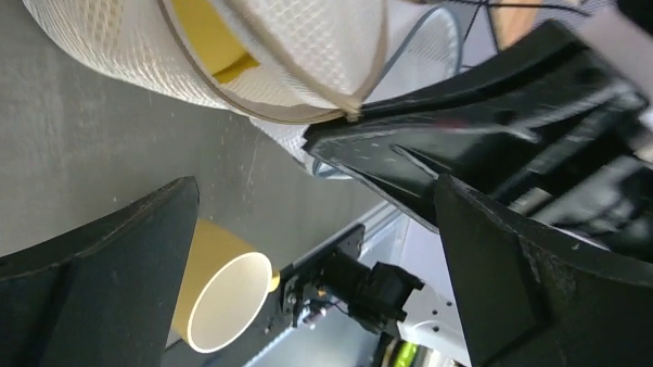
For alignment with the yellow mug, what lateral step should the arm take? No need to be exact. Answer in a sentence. To line the gripper up with the yellow mug, it needs to move 71 millimeters to the left.
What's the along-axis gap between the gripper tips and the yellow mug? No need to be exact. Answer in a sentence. Only counting the approach direction, the yellow mug is forward of the fingertip plane by 46 millimeters.
